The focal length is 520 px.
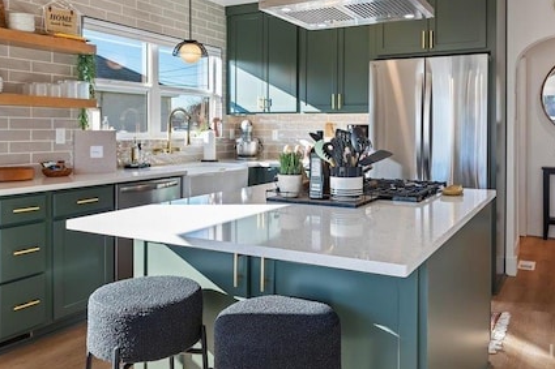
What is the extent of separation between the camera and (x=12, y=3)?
11.8ft

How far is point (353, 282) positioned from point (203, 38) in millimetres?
4228

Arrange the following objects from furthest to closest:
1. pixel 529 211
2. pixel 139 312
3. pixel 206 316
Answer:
pixel 529 211
pixel 206 316
pixel 139 312

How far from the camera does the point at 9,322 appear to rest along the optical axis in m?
3.12

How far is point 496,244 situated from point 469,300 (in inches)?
82.8

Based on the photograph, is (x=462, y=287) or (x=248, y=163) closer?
(x=462, y=287)

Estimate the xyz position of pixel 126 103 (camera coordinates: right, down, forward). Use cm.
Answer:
(-132, -71, 461)

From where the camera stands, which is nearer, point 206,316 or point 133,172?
point 206,316

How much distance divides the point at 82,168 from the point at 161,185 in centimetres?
62

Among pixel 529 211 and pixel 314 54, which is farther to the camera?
pixel 529 211

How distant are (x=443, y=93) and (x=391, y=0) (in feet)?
5.92

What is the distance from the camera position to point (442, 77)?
4043 mm

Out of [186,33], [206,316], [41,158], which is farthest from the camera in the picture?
[186,33]

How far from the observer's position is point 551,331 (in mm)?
3300

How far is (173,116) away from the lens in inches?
202

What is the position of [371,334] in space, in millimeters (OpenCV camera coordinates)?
(307, 485, 1713)

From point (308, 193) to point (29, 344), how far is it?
6.52 ft

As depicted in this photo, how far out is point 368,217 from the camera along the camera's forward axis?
2063 mm

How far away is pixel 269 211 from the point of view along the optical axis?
219 cm

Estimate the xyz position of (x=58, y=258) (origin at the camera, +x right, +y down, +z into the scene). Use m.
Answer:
(-1.34, 0.45, 3.33)

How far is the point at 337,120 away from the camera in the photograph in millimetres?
5426

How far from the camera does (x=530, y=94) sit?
6040 millimetres

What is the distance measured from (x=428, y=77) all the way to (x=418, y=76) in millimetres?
89
